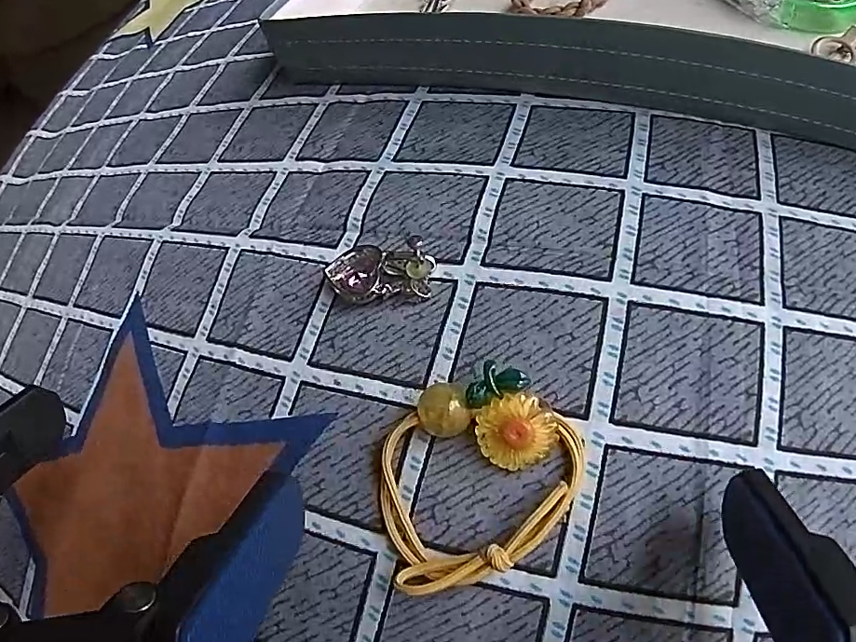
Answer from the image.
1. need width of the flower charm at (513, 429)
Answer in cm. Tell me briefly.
Just about 1.8 centimetres.
